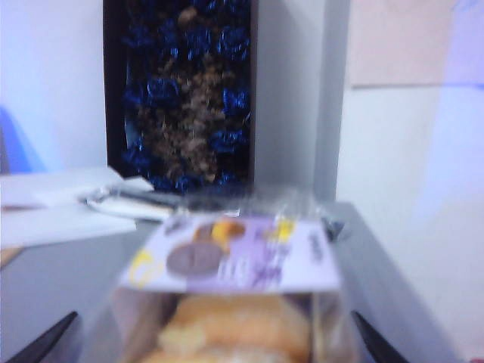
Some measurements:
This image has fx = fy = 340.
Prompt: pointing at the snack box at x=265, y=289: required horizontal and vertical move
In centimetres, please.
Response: Right 1.4 cm / up 0.9 cm.

